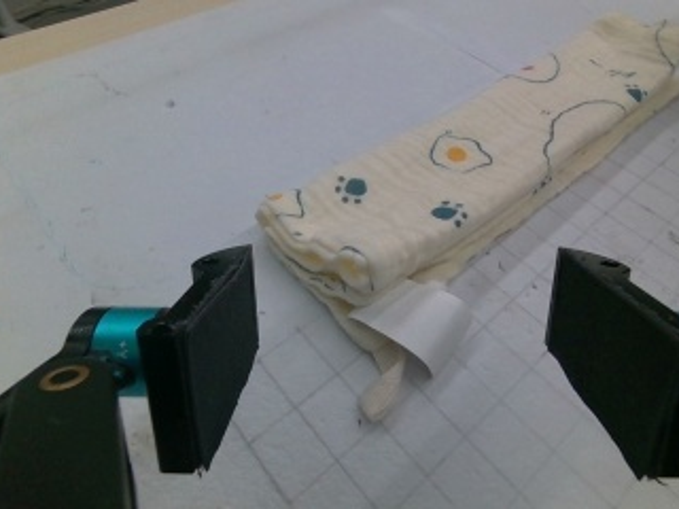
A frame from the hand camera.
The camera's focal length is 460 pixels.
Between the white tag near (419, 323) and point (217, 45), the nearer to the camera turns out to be the white tag near (419, 323).
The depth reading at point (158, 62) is 0.310 m.
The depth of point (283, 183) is 0.238 m.
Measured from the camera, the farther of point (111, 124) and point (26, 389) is point (111, 124).
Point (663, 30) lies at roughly 0.283 m from the camera.
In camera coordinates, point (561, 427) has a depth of 0.160 m.
